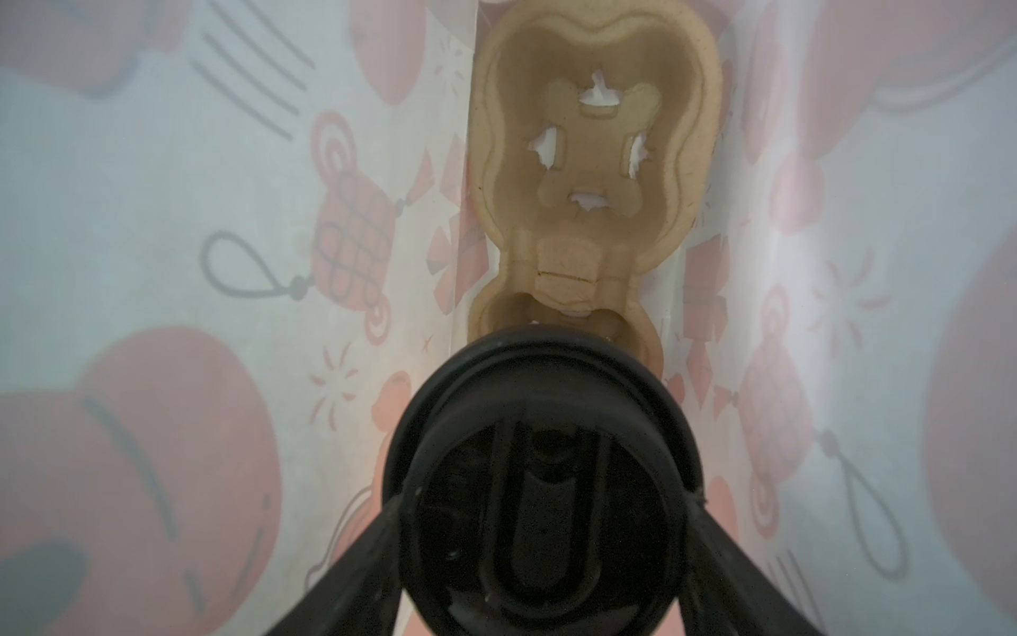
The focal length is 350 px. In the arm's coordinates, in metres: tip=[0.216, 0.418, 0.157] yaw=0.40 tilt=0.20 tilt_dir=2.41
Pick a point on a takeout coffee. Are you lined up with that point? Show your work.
Takeout coffee: at (541, 380)
Spot straight below the gripper: (533, 510)
Offset right in the picture ~ 0.002 m
Offset up in the picture ~ 0.037 m
Picture right, in the arm's axes = (cos(yaw), sin(yaw)) = (cos(0.40), sin(0.40)) = (0.921, 0.389)
Picture up, in the arm's axes = (-sin(yaw), cos(yaw)) = (-0.389, 0.921)
Move = offset right * picture right + offset up * picture up = 0.002 * (0.921, 0.389) + 0.037 * (-0.389, 0.921) = (-0.013, 0.035) m
Target = tip + move = (0.216, 0.418) + (-0.013, 0.035) = (0.203, 0.453) m
Distance to move = sqrt((-0.013)**2 + 0.035**2) = 0.037 m
Lined up (within 0.02 m)? 0.037 >= 0.02, so no
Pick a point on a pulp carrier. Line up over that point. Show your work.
Pulp carrier: at (599, 72)
Spot straight below the gripper: (533, 510)
Offset right in the picture ~ 0.021 m
Offset up in the picture ~ 0.129 m
Picture right, in the arm's axes = (cos(yaw), sin(yaw)) = (cos(0.40), sin(0.40)) = (0.921, 0.389)
Picture up, in the arm's axes = (-sin(yaw), cos(yaw)) = (-0.389, 0.921)
Move = offset right * picture right + offset up * picture up = 0.021 * (0.921, 0.389) + 0.129 * (-0.389, 0.921) = (-0.031, 0.127) m
Target = tip + move = (0.216, 0.418) + (-0.031, 0.127) = (0.185, 0.545) m
Distance to move = sqrt((-0.031)**2 + 0.127**2) = 0.131 m
Lined up already (within 0.02 m)? 0.131 >= 0.02, so no
